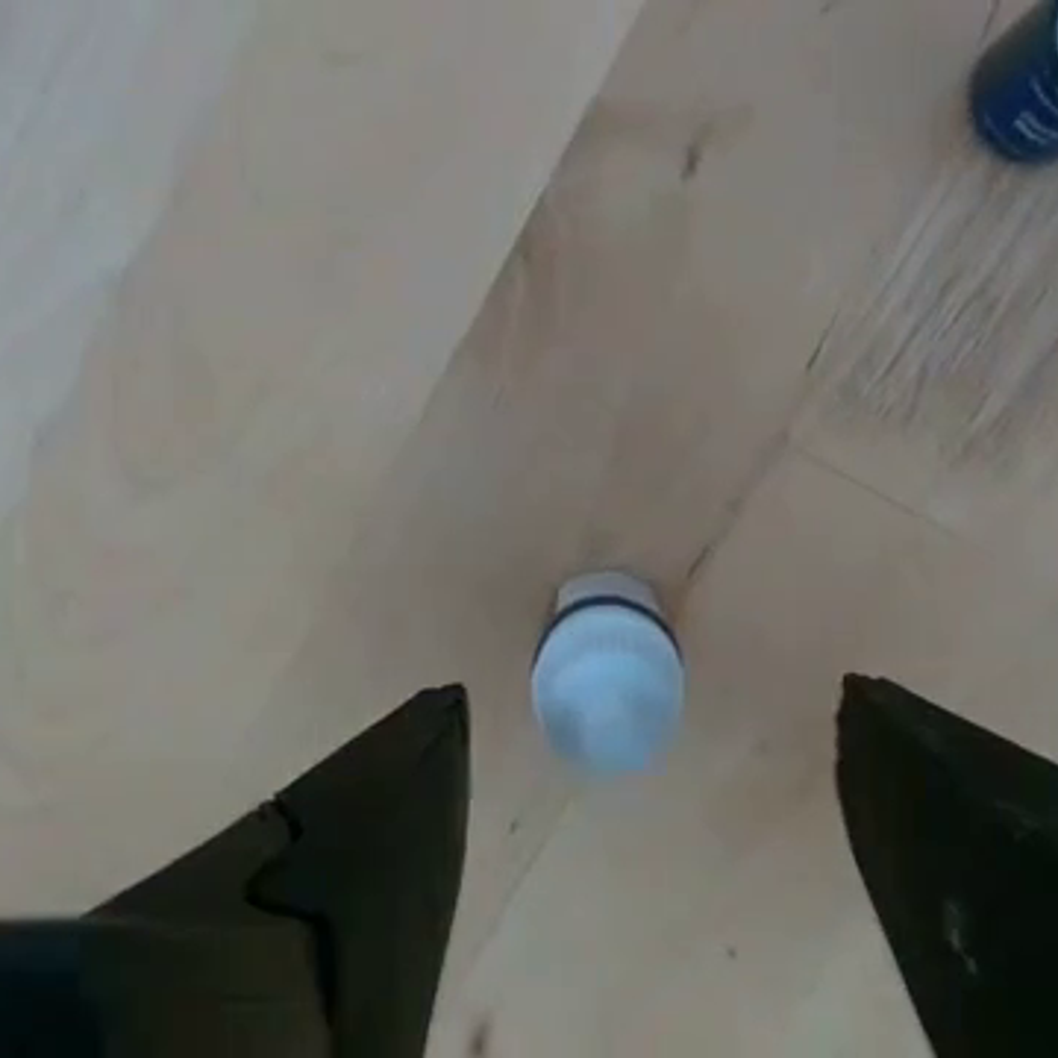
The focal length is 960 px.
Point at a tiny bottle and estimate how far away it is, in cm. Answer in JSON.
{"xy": [609, 668], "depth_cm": 10.2}
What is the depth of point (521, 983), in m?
0.145
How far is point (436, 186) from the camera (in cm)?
13.1
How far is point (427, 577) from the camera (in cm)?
13.7
